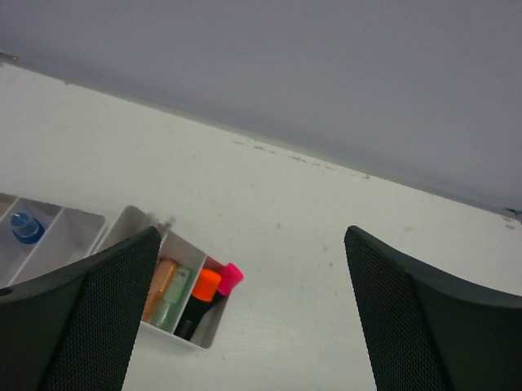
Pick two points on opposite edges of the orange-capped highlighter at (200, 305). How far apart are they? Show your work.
True size ≈ 2.5 cm
Edge pixels: (189, 300), (207, 309)
Size in pixels = sqrt((207 - 189)^2 + (309 - 300)^2) = 20 px
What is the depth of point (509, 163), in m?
0.632
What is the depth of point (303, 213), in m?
0.553
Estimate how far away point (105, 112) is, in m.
0.504
